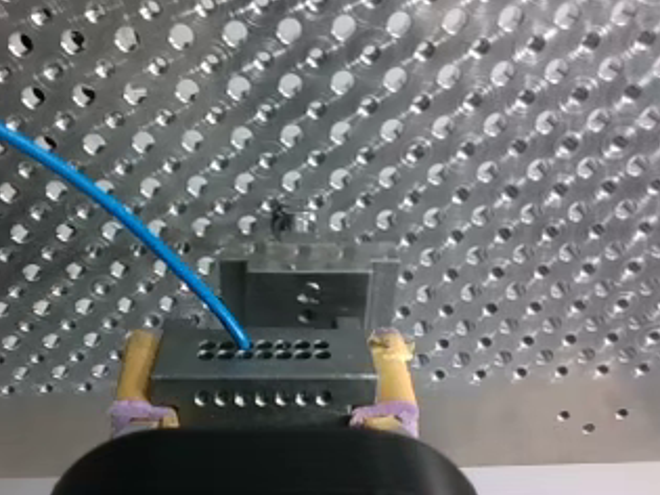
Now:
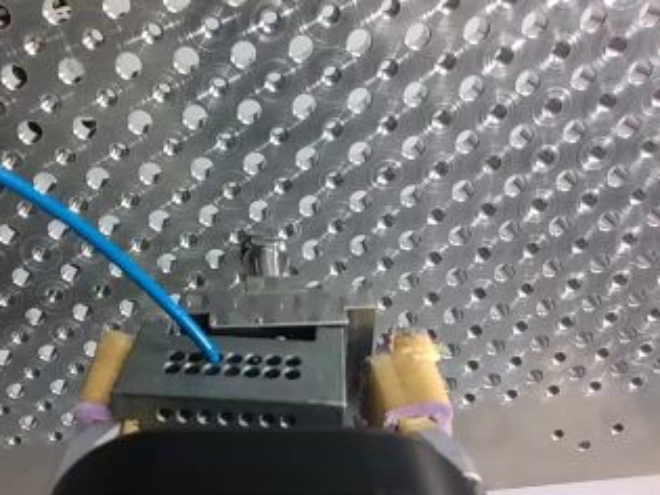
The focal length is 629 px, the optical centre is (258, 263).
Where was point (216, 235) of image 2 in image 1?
[250, 202]
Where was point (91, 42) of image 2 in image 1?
[147, 13]
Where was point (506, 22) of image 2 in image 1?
[539, 11]
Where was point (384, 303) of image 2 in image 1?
[405, 276]
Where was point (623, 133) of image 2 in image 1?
[645, 124]
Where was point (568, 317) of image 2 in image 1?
[581, 301]
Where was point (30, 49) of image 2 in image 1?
[91, 16]
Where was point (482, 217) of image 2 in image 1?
[505, 198]
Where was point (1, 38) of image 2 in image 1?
[64, 5]
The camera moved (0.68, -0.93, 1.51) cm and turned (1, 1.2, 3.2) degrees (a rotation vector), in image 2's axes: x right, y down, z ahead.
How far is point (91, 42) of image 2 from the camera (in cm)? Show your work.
Same point in image 1: (147, 13)
Lens distortion: small
Without the rotation = (147, 13) rotated by (-1, -1.2, -3.2) degrees = (121, 32)
Shift in x = 121 − 91 = 30 px
Pixels from centre = 121 − 258 = -137 px
Depth = (focal length × move right − pixels from centre × move ahead) / shift = (629 × 0.68 − (-137) × 1.51) / 30 = (427.72 − (-206.87)) / 30 = 634.59 / 30 = 21.2 cm
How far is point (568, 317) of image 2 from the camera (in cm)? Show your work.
Same point in image 1: (581, 301)
Lens distortion: small
Without the rotation = (581, 301) rotated by (-1, -1.2, -3.2) degrees = (567, 294)
Shift in y = 294 − 317 = -23 px
Pixels from centre = 294 − 263 = 31 px
Depth = (focal length × move down − pixels from centre × move ahead) / shift = (629 × (-0.93) − 31 × 1.51) / (-23) = (-584.97 − 46.81) / (-23) = -631.78 / (-23) = 27.5 cm
